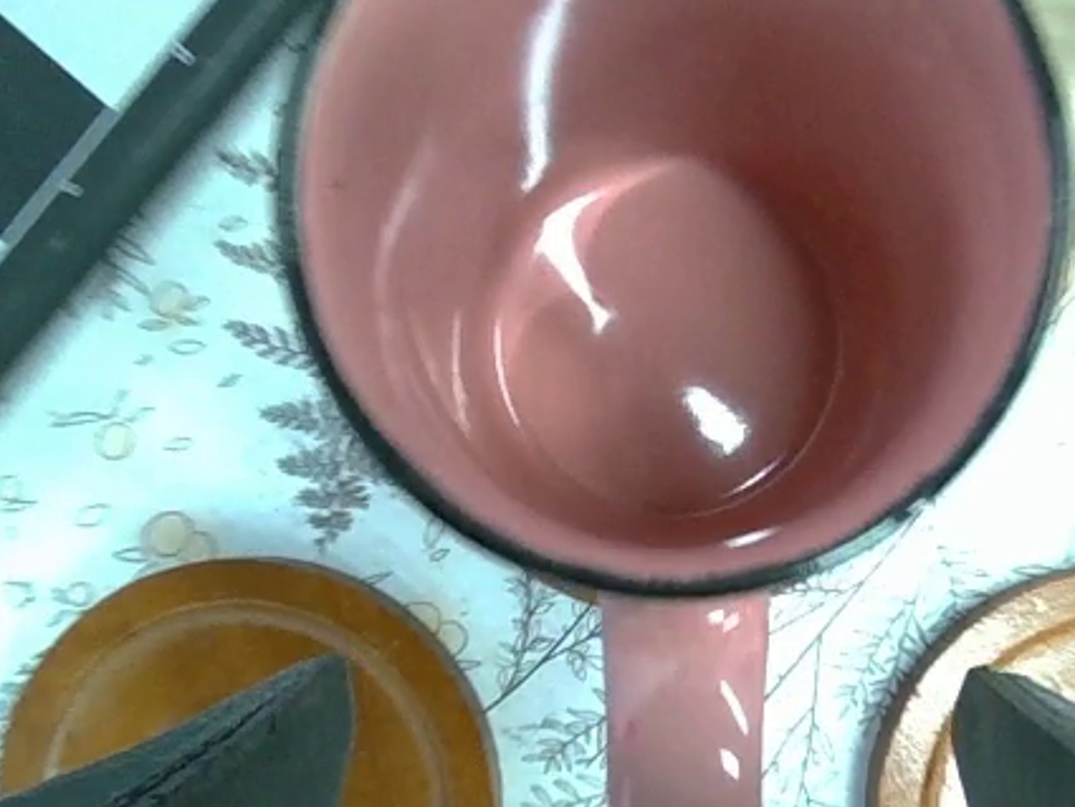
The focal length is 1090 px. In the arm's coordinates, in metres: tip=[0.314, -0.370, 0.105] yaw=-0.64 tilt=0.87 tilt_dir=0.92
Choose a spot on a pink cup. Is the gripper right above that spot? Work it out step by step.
Pink cup: at (681, 277)
Spot straight below the gripper: (652, 697)
Error right in the picture ≈ 0.006 m
Error up in the picture ≈ 0.078 m
Picture right, in the arm's axes = (cos(yaw), sin(yaw)) = (cos(-0.64), sin(-0.64)) = (0.802, -0.597)
Picture up, in the arm's axes = (-sin(yaw), cos(yaw)) = (0.597, 0.802)
Move = error right · picture right + error up · picture up = 0.006 · (0.802, -0.597) + 0.078 · (0.597, 0.802) = (0.051, 0.059) m
Goal = tip + move = (0.314, -0.370) + (0.051, 0.059) = (0.365, -0.311) m
Distance to move = √(0.051² + 0.059²) = 0.078 m
Lined up (within 0.02 m)? 0.078 ≥ 0.02, so no
